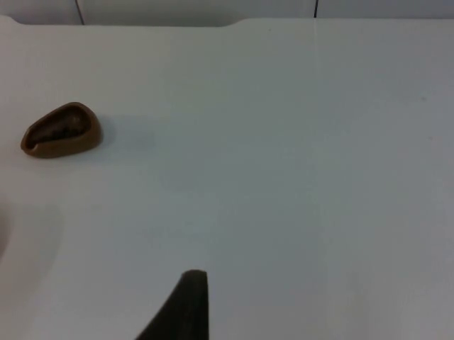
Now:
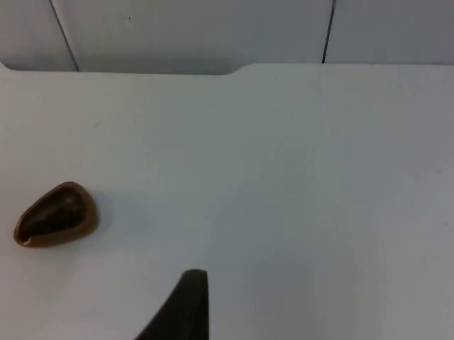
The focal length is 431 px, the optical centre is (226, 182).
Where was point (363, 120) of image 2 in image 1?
[353, 61]
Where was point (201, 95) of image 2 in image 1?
[201, 43]
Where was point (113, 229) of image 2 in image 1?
[116, 145]
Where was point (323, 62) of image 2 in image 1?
[315, 17]
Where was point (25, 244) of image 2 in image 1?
[31, 152]
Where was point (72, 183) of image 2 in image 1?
[77, 103]
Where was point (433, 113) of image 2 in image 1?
[419, 56]
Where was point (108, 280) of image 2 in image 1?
[110, 185]
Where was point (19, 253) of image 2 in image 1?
[25, 164]
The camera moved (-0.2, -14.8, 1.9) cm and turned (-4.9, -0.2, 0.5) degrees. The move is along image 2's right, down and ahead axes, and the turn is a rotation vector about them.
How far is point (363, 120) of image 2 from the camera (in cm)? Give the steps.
In image 1: (353, 61)
Lens distortion: small
Corrected for the turn = (353, 61) rotated by (4.9, 0.2, -0.5) degrees = (357, 19)
Disparity in y = 19 − 120 = -101 px
Pixels from centre = 19 − 182 = -163 px
Depth = (focal length × move down − pixels from centre × move ahead) / disparity = (431 × (-14.8) − (-163) × 1.9) / (-101) = (-6378.8 − (-309.7)) / (-101) = -6069.1 / (-101) = 60.1 cm
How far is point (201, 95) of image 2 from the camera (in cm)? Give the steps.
In image 1: (201, 43)
Lens distortion: small
Corrected for the turn = (201, 43) rotated by (4.9, 0.2, -0.5) degrees = (200, 1)
Disparity in y = 1 − 95 = -94 px
Pixels from centre = 1 − 182 = -181 px
Depth = (focal length × move down − pixels from centre × move ahead) / disparity = (431 × (-14.8) − (-181) × 1.9) / (-94) = (-6378.8 − (-343.9)) / (-94) = -6034.9 / (-94) = 64.2 cm
